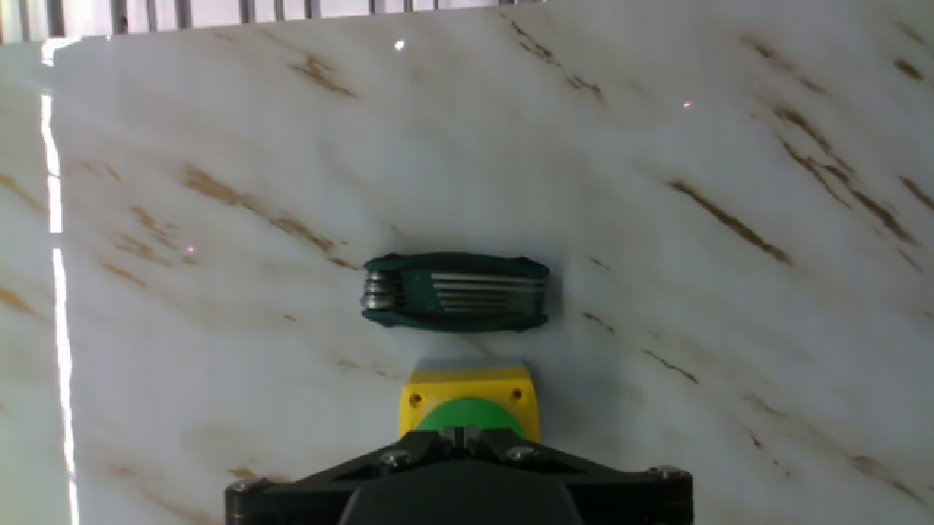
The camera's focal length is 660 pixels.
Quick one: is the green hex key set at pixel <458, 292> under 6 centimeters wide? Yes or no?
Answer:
yes
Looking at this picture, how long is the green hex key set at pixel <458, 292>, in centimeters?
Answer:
11 centimeters
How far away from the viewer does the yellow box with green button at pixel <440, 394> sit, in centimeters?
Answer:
35 centimeters
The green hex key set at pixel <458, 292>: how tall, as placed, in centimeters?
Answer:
2 centimeters
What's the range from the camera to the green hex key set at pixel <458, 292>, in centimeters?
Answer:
39 centimeters
